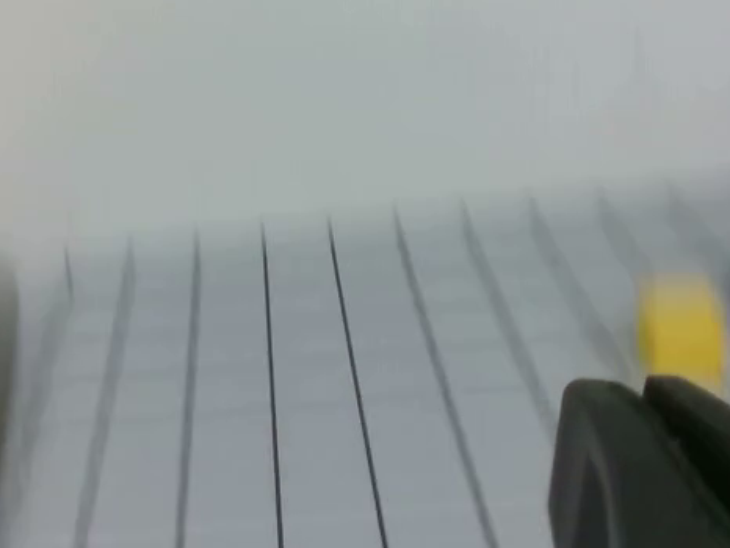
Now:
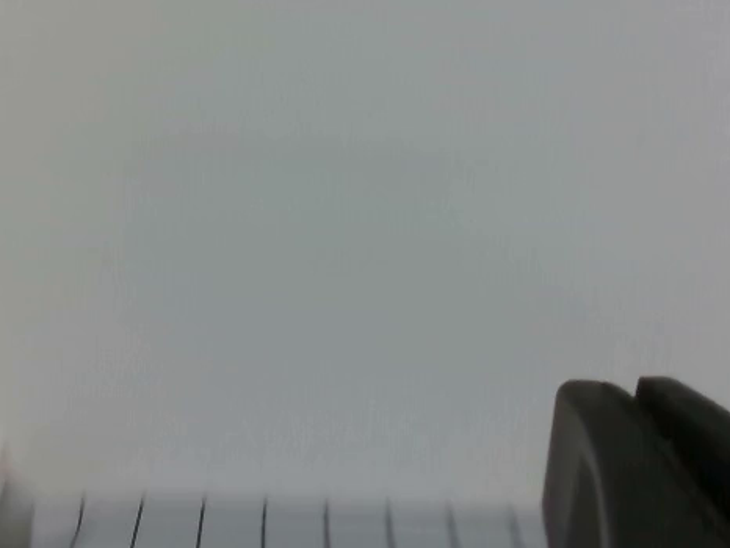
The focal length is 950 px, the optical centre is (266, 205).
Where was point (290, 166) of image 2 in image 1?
out of view
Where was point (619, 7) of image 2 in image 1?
out of view
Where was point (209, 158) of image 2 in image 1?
out of view
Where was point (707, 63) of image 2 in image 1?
out of view
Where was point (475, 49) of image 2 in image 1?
out of view
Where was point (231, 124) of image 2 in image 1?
out of view
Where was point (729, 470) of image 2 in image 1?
on the gripper
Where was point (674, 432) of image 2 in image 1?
on the gripper
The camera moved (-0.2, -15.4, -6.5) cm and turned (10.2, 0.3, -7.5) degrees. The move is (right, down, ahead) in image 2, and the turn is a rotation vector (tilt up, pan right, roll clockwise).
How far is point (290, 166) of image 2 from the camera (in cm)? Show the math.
In image 1: out of view, so can't triangulate
Depth ≈ 66.6 cm
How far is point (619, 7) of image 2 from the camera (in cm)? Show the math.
In image 1: out of view, so can't triangulate
Depth ≈ 63.2 cm
